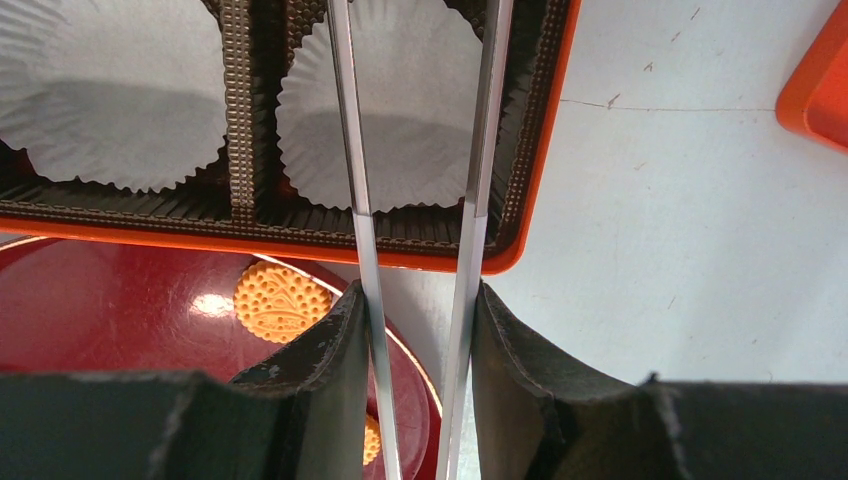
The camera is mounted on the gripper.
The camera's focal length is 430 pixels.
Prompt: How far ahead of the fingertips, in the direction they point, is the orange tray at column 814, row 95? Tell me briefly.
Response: About 9.0cm along the axis.

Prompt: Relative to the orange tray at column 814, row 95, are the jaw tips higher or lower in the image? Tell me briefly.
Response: In the image, the jaw tips appear lower than the orange tray at column 814, row 95.

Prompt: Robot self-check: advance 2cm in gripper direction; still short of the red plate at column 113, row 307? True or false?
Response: true

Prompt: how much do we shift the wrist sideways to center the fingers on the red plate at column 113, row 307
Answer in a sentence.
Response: That's 16.4cm left.

